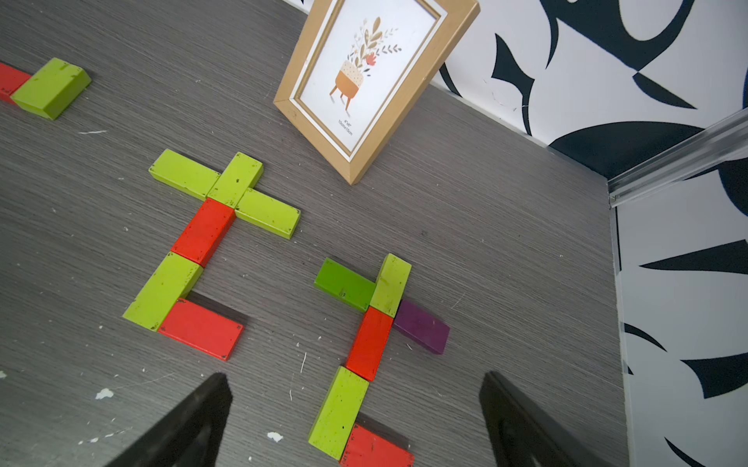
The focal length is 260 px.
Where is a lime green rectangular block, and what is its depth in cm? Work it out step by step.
Location: (336, 417)
Edge pixels: (321, 406), (355, 419)
Span in the image = √((355 - 321)² + (419 - 406)²) = 36 px
True span ≈ 3.1 cm
Depth = focal length · true span / span in the image = 260 · 3.1 / 36 = 22.4 cm
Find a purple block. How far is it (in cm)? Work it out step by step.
Location: (414, 323)
Edge pixels: (397, 312), (445, 342)
Span in the image = √((445 - 397)² + (342 - 312)²) = 57 px
True span ≈ 5.9 cm
Depth = focal length · true span / span in the image = 260 · 5.9 / 57 = 26.9 cm
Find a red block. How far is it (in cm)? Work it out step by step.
Location: (196, 326)
Edge pixels: (168, 314), (235, 343)
Span in the image = √((235 - 168)² + (343 - 314)²) = 73 px
True span ≈ 6.1 cm
Depth = focal length · true span / span in the image = 260 · 6.1 / 73 = 21.7 cm
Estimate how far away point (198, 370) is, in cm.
22.7
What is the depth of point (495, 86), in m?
0.433
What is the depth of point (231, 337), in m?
0.225
